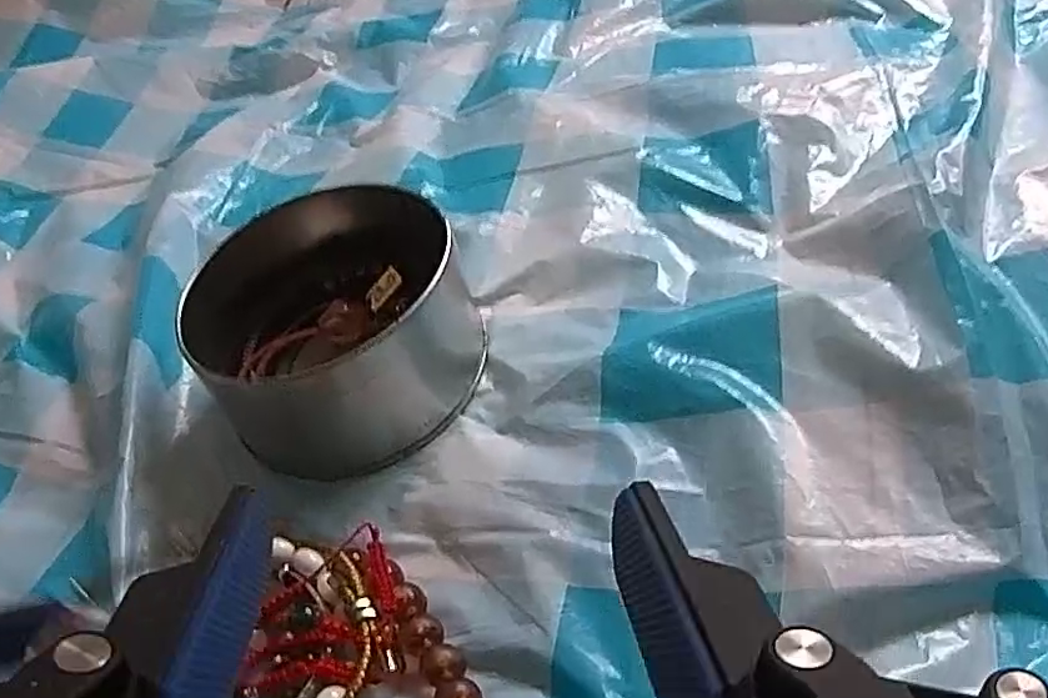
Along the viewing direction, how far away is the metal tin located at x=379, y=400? 23.0 cm.
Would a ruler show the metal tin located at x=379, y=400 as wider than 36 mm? Yes.
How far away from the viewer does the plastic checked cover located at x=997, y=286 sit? 19.0 cm.
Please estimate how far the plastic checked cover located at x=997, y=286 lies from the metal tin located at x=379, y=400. 19.5 cm.
